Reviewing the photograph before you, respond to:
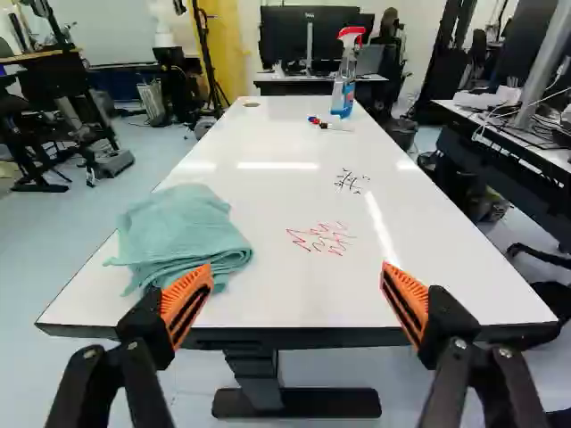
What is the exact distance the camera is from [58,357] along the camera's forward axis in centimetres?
87.4

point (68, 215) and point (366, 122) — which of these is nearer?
point (366, 122)

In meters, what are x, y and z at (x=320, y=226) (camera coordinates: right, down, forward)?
(0.042, 0.005, 0.339)

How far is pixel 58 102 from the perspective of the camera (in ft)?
6.645

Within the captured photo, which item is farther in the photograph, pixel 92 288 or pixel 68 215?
pixel 68 215

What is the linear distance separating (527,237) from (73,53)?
3.946 metres

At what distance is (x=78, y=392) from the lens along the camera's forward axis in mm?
84

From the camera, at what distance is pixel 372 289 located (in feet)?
0.827

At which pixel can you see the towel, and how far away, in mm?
(183, 233), 276 mm

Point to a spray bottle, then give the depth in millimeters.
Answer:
(346, 73), 739 millimeters

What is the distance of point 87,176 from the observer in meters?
1.885

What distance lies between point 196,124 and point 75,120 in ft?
3.940

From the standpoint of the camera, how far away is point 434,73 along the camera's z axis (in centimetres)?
271.9

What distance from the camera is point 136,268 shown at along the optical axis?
0.244 m

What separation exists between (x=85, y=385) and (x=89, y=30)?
5636 mm

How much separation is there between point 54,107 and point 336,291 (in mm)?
3290

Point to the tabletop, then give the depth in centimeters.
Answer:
[268, 201], 39.3 centimeters

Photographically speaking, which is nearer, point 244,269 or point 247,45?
point 244,269

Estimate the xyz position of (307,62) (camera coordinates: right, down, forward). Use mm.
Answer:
(113, -1395, 1843)

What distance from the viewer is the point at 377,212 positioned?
37.4cm
